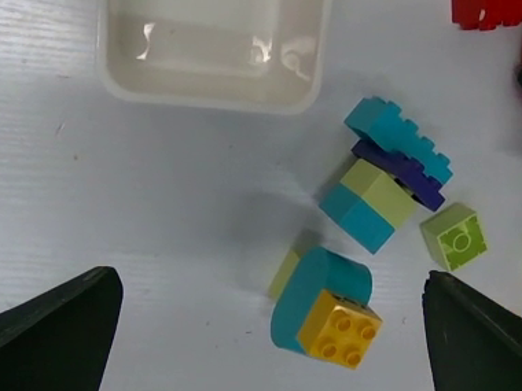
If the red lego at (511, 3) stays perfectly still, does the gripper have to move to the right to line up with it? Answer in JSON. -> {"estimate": true}
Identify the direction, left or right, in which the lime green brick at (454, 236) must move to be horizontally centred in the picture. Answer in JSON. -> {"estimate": "left"}
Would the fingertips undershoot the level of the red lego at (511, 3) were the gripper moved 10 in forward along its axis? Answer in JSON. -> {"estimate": false}
